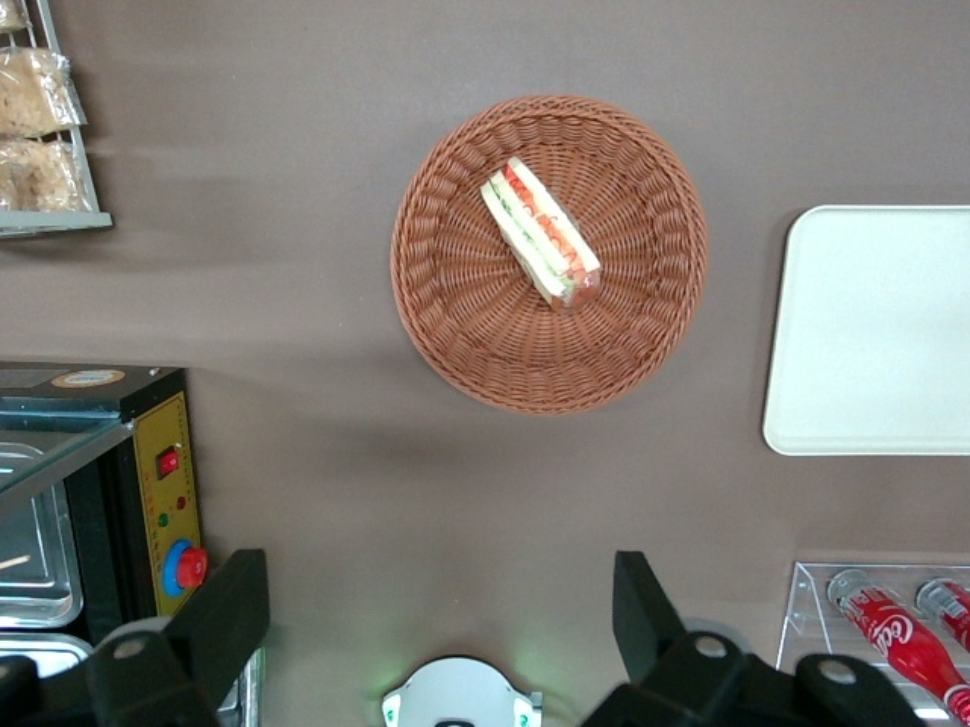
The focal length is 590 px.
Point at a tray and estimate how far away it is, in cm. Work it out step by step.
Pixel: (872, 333)
Opposite edges: (866, 206), (866, 455)
Span in pixels = 455 - 206 = 249 px
Actual span: about 26.9 cm
Distance from the camera = focal length * actual span / span in pixels = 590 * 26.9 / 249 = 63.7 cm
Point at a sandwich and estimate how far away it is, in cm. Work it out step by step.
Pixel: (540, 232)
Opposite edges: (513, 252), (566, 214)
Span in pixels = sqrt((566 - 513)^2 + (252 - 214)^2) = 65 px
Actual span: about 5.5 cm
Distance from the camera = focal length * actual span / span in pixels = 590 * 5.5 / 65 = 49.9 cm
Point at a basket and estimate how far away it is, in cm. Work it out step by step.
Pixel: (455, 303)
Opposite edges: (548, 96), (548, 414)
Span in pixels = 414 - 96 = 318 px
Actual span: about 29.3 cm
Distance from the camera = focal length * actual span / span in pixels = 590 * 29.3 / 318 = 54.4 cm
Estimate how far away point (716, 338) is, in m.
0.621
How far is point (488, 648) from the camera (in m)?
0.723
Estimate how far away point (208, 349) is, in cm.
62.8
